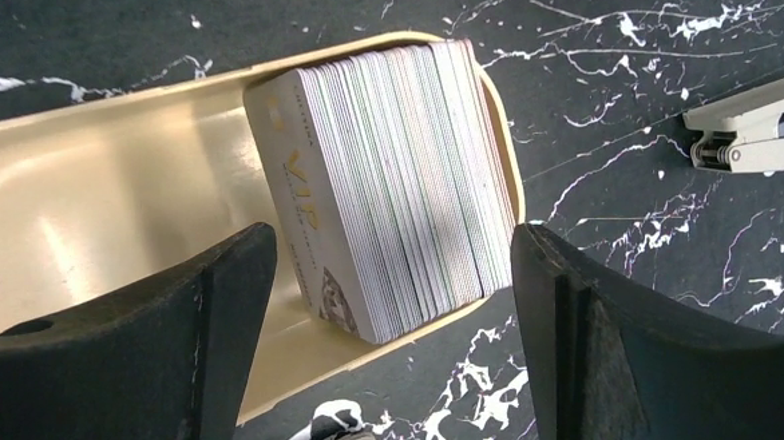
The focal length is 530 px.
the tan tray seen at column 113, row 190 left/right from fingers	left by 9.4 centimetres
